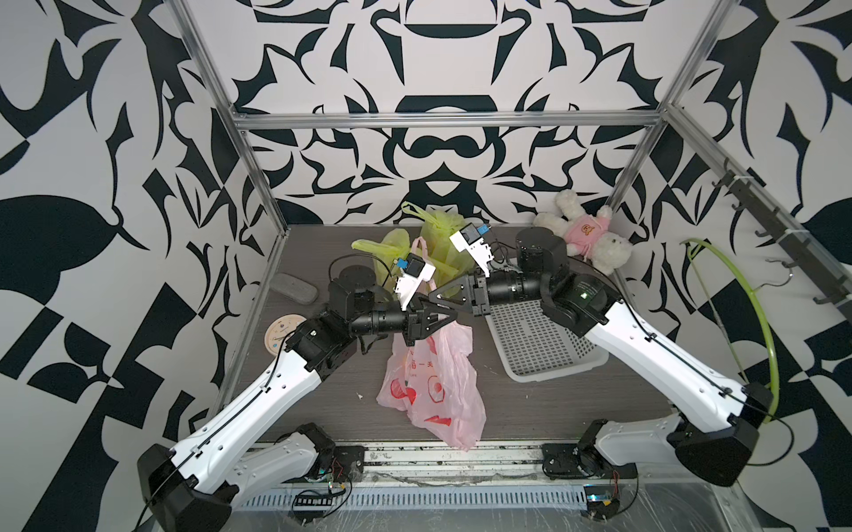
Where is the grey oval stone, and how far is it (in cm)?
(303, 292), 100.8 cm
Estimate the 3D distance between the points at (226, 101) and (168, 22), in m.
0.190
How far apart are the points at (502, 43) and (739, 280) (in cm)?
73.0
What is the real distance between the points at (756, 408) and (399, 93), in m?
0.924
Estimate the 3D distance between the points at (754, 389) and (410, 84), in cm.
90.0
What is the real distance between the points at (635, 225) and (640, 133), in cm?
28.1
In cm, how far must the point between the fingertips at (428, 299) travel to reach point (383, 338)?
11.6
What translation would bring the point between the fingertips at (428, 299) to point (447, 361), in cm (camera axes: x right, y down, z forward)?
3.6, 12.0, 4.7
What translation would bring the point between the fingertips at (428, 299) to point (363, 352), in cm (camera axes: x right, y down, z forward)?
-11.3, 9.2, 0.2
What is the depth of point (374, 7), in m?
0.752
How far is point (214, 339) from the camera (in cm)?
89.7
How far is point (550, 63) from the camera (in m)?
0.852
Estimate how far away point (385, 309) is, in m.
0.563
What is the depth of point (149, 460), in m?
0.391
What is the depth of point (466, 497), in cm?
71.4
